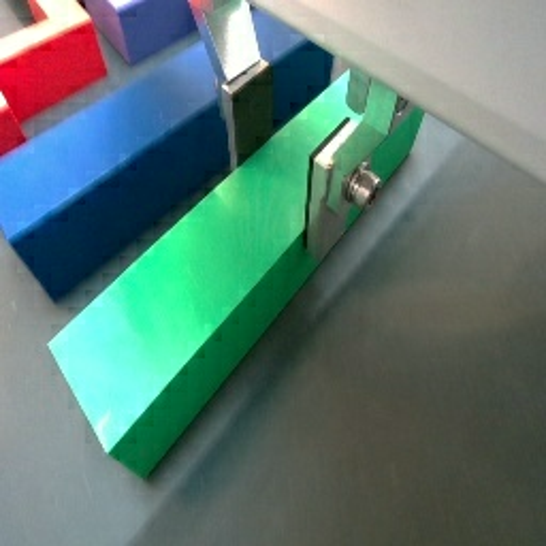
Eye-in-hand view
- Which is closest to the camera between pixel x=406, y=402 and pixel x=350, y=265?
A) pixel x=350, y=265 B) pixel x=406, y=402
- B
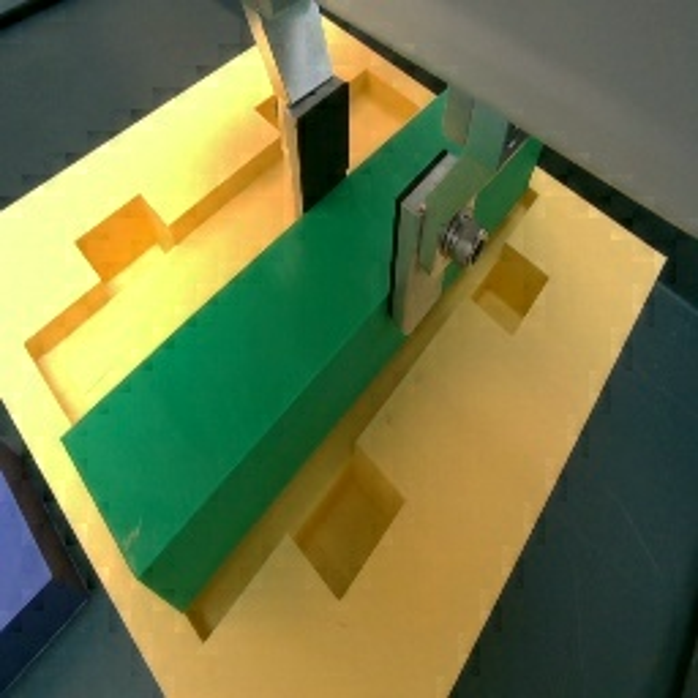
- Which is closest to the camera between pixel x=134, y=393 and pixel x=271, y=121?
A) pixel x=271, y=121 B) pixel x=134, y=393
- B
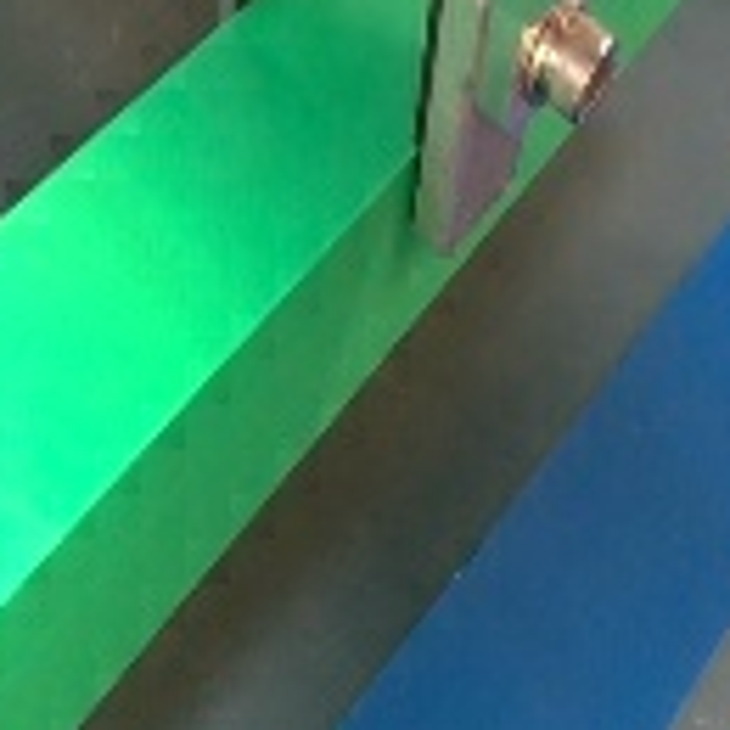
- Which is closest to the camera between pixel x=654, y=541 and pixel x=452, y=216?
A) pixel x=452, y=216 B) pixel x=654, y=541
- A
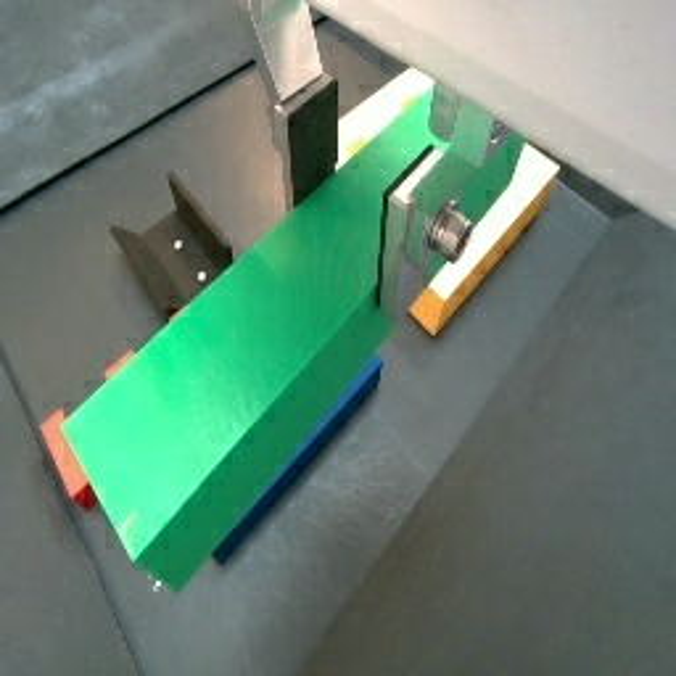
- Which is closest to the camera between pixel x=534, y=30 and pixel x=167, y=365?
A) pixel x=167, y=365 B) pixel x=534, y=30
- B
